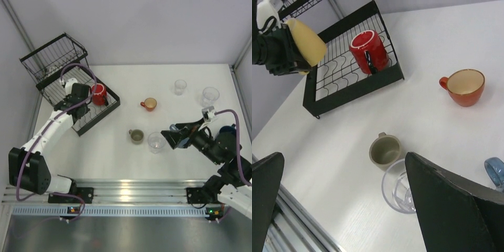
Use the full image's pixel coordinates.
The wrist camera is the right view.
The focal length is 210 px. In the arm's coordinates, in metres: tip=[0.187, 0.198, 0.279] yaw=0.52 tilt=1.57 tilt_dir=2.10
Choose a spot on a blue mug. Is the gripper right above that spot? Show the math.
Blue mug: pixel (497, 173)
Going straight down, the gripper lands at: (425, 233)
Gap right in the picture ≈ 0.119 m
Gap up in the picture ≈ 0.041 m
Picture right, in the arm's axes = (cos(yaw), sin(yaw)) = (cos(0.52), sin(0.52)) = (0.868, 0.497)
Picture up, in the arm's axes = (-sin(yaw), cos(yaw)) = (-0.497, 0.868)
Move = gap right × picture right + gap up × picture up = 0.119 × (0.868, 0.497) + 0.041 × (-0.497, 0.868) = (0.083, 0.095) m
Target = tip + move = (0.187, 0.198) + (0.083, 0.095) = (0.270, 0.293) m
Distance to move = √(0.083² + 0.095²) = 0.126 m
Lined up (within 0.02 m)? 0.126 ≥ 0.02, so no
